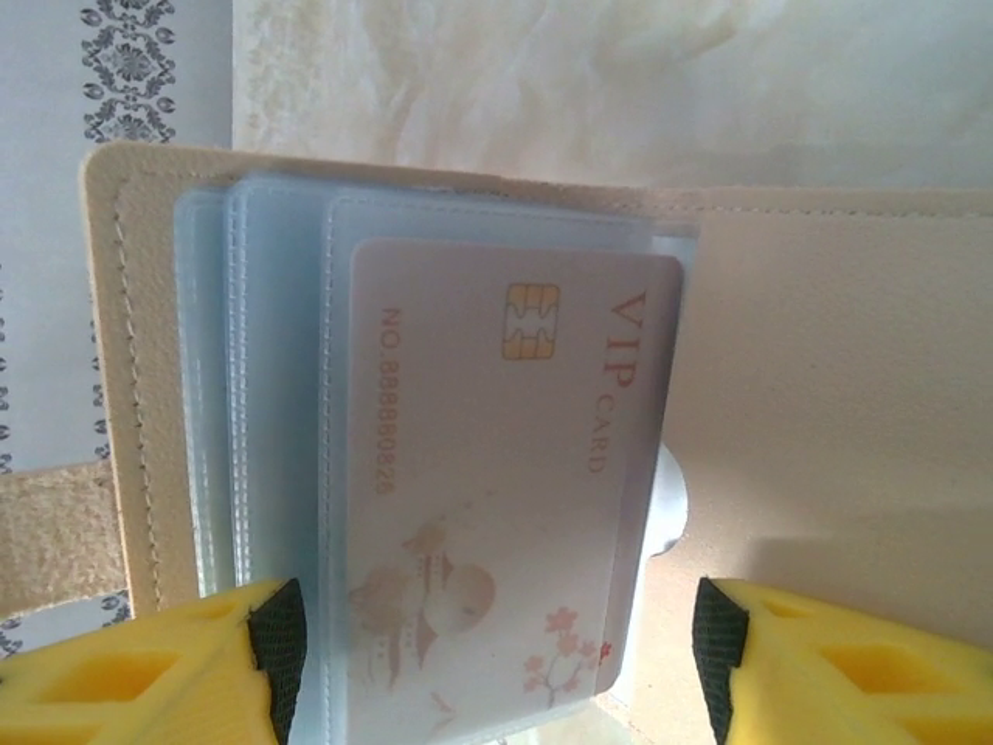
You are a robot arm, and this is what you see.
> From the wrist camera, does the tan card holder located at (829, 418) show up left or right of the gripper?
Right
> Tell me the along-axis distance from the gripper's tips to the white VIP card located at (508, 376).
1.7 cm
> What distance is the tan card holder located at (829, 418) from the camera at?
8.2 cm
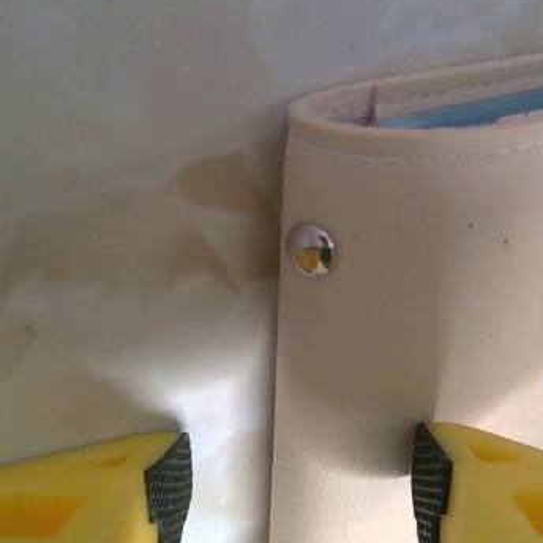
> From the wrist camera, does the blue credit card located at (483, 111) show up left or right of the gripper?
Right
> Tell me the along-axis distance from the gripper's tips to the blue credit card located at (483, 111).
2.3 cm
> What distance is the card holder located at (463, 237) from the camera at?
7.4 cm
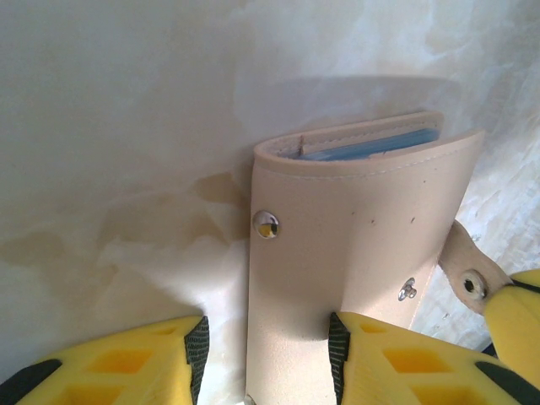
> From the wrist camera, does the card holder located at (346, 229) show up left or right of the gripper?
Right
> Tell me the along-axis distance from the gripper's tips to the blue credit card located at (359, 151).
2.1 cm
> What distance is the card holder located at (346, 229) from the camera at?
7.5 cm
